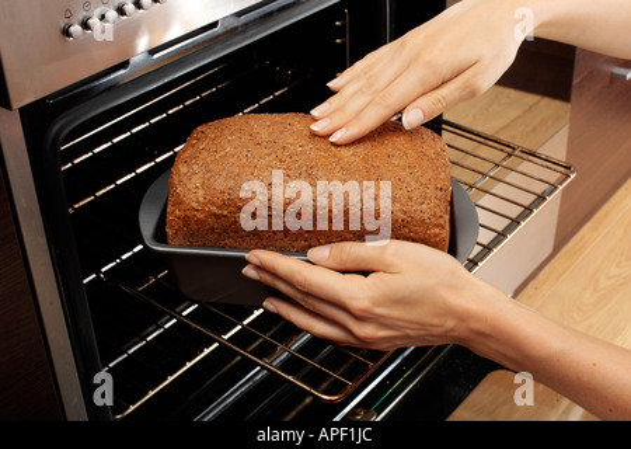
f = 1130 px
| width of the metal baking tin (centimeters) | 12 |
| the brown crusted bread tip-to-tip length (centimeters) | 21 |
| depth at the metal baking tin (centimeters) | 82 |
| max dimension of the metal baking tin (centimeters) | 24 |
